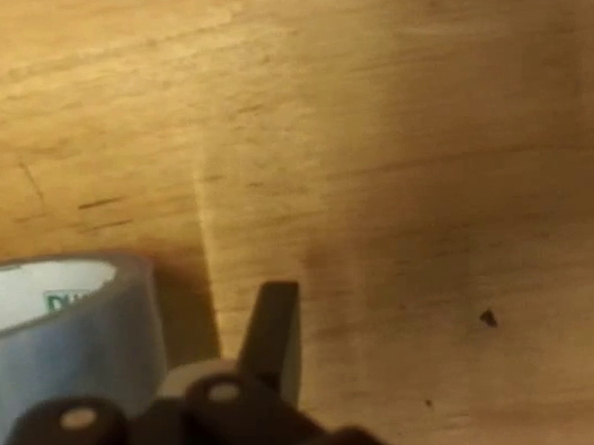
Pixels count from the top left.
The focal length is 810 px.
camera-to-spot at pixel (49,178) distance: 21.6 cm
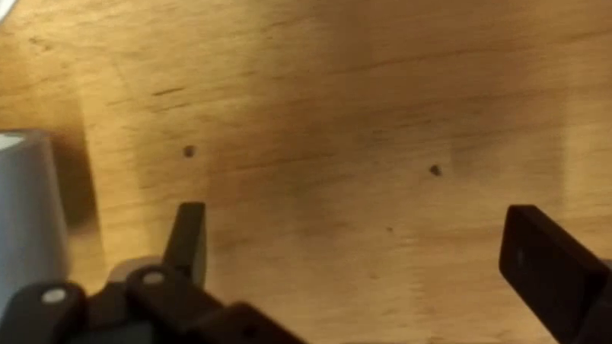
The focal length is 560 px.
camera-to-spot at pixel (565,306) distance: 13.7 cm
